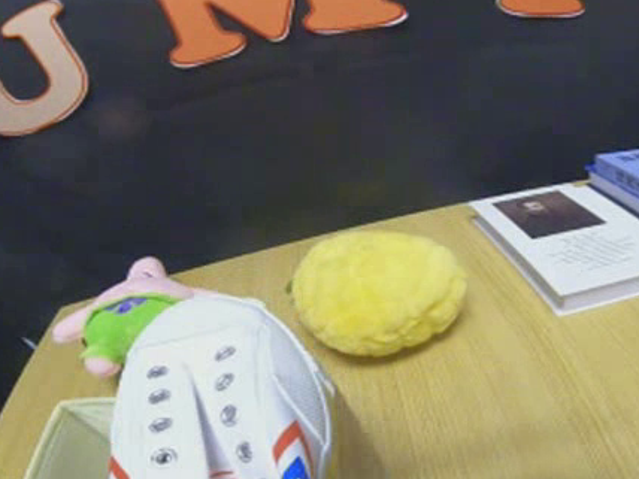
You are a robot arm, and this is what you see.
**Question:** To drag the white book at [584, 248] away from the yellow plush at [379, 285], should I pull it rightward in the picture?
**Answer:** Yes.

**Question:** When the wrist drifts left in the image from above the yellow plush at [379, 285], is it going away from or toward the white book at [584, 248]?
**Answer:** Away from.

